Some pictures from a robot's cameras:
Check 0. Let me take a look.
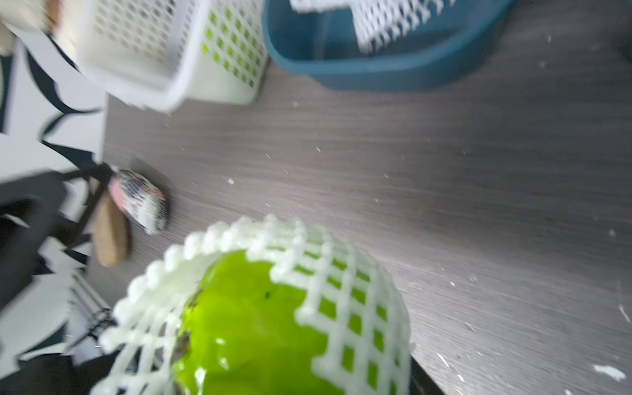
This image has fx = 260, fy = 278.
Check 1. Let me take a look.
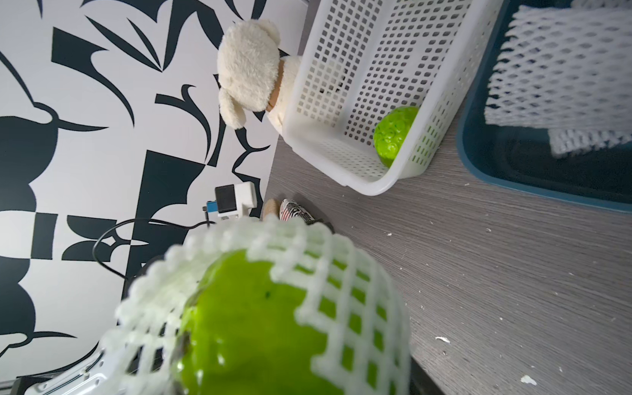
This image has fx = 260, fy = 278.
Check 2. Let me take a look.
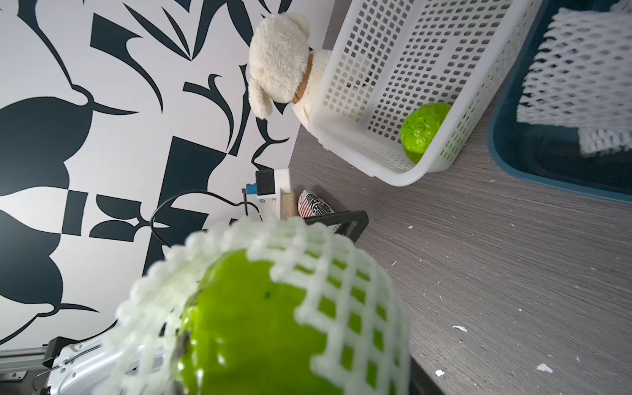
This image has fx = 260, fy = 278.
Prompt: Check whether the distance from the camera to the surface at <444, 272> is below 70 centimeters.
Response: Yes.

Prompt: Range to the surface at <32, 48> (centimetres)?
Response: 43.8 centimeters.

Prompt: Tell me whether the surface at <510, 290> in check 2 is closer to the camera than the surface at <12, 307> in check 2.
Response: Yes.

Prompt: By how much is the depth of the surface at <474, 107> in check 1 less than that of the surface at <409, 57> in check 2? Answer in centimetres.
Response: 18.6 centimeters.

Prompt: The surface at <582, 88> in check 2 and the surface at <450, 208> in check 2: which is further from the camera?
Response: The surface at <450, 208> in check 2.

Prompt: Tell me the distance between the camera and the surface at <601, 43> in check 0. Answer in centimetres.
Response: 15.6 centimeters.

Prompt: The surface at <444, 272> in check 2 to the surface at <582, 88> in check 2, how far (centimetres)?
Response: 21.7 centimeters.

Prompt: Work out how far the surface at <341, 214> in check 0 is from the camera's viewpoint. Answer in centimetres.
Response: 23.0 centimeters.

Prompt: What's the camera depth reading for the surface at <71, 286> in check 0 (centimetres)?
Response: 54.6 centimeters.

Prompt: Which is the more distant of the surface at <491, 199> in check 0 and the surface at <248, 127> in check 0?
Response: The surface at <248, 127> in check 0.

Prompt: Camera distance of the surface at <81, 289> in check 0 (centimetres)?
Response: 52.6 centimeters.

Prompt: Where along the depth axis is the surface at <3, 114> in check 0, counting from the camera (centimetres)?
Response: 43.1 centimeters.

